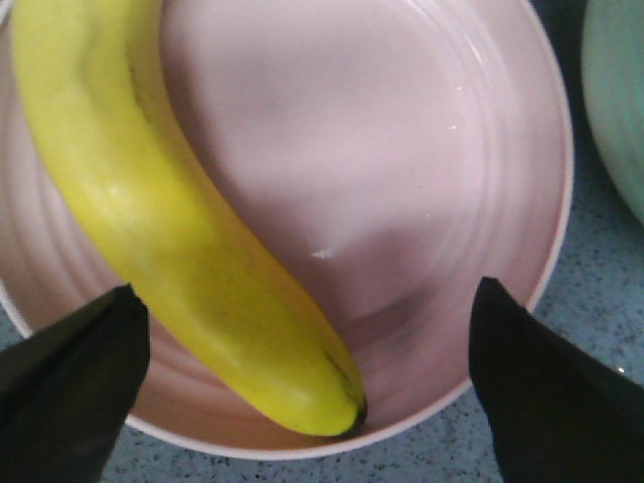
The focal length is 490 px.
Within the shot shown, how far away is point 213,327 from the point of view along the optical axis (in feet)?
0.468

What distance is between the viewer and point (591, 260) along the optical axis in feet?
0.669

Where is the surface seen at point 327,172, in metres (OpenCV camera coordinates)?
(0.002, -0.018, 0.187)

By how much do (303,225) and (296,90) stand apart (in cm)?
5.1

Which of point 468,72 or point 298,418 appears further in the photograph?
point 468,72

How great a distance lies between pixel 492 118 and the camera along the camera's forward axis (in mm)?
191

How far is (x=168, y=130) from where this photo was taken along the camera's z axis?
152mm

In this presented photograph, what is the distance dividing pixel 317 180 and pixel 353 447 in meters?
0.092

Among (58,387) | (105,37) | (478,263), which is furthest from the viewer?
(478,263)

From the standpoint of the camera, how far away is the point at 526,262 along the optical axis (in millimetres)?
172

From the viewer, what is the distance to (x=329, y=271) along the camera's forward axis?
0.610 feet

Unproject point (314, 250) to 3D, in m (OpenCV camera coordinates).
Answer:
(-0.003, 0.012, 0.186)

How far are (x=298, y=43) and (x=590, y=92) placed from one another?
103 mm

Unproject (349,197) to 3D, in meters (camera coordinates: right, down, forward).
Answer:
(0.010, -0.008, 0.188)

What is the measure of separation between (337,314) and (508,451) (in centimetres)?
9.9

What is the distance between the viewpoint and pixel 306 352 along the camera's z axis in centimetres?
14.8

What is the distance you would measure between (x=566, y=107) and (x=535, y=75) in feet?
0.053

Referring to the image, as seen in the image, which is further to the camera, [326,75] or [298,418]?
[326,75]

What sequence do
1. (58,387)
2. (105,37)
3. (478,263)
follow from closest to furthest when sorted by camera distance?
(58,387)
(105,37)
(478,263)

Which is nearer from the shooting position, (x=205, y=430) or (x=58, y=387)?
(x=58, y=387)

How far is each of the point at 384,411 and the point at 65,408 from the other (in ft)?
0.362

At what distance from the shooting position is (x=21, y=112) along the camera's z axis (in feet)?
0.530

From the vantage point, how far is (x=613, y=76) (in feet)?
0.515
